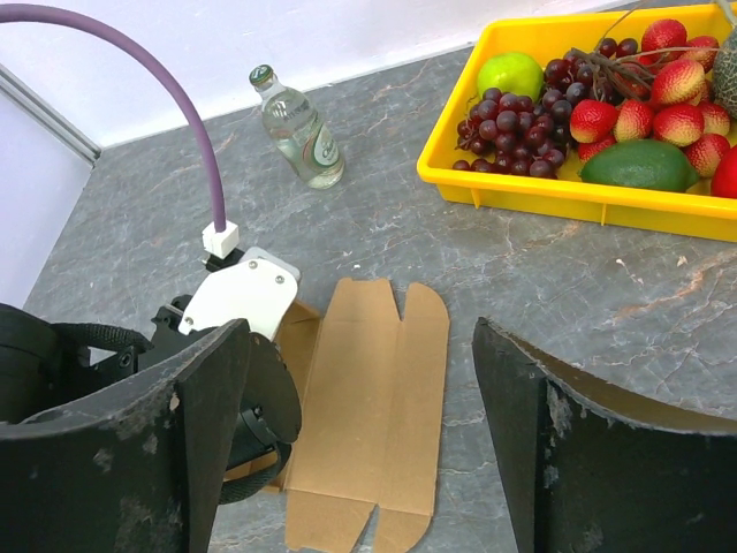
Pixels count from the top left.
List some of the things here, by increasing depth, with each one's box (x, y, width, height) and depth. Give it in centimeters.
- yellow plastic crate: [417, 5, 320, 237]; 35.3 cm
- red strawberry: [652, 60, 53, 45]; 37.4 cm
- red strawberry: [653, 104, 51, 43]; 38.1 cm
- green avocado: [579, 139, 120, 53]; 38.1 cm
- red strawberry: [684, 134, 47, 43]; 39.2 cm
- red strawberry: [699, 101, 32, 35]; 40.4 cm
- red strawberry: [614, 99, 40, 43]; 40.8 cm
- red strawberry: [690, 79, 19, 26]; 41.1 cm
- red strawberry: [640, 18, 47, 44]; 41.4 cm
- red strawberry: [679, 36, 41, 37]; 41.4 cm
- red strawberry: [570, 99, 48, 45]; 41.5 cm
- red strawberry: [615, 62, 37, 38]; 43.3 cm
- red strawberry: [578, 135, 38, 29]; 44.3 cm
- brown cardboard box: [271, 279, 178, 274]; 44.5 cm
- red grape bunch: [453, 88, 119, 91]; 45.8 cm
- red grape bunch: [545, 38, 93, 69]; 47.9 cm
- green apple: [477, 52, 67, 51]; 49.1 cm
- clear glass bottle: [250, 65, 94, 124]; 51.2 cm

